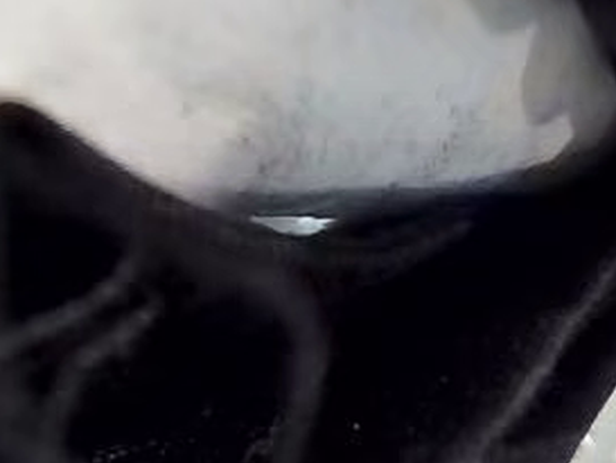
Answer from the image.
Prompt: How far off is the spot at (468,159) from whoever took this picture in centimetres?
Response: 7.1

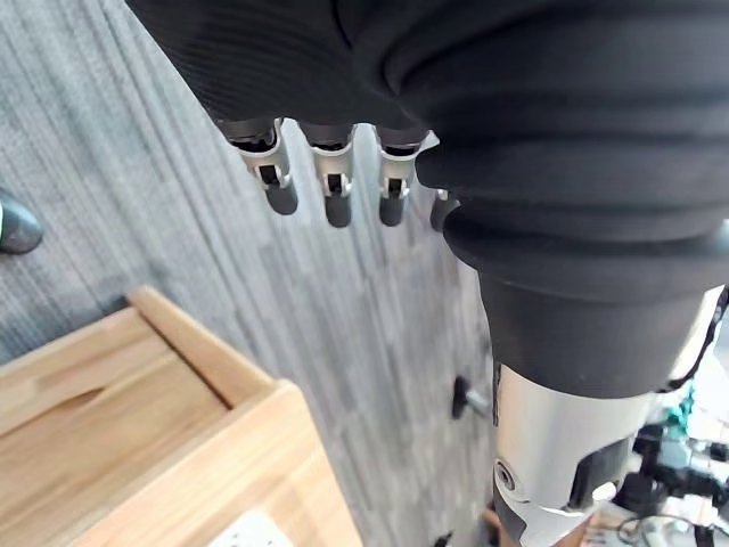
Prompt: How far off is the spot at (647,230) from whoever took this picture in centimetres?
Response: 4.7

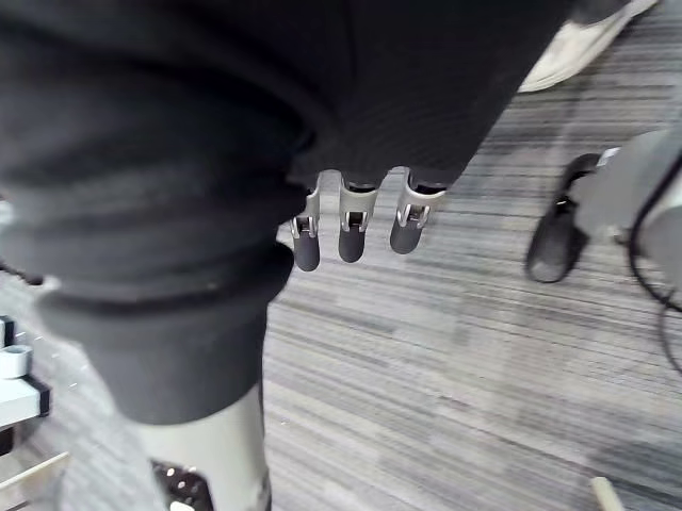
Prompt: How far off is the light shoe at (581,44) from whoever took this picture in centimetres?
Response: 41.7

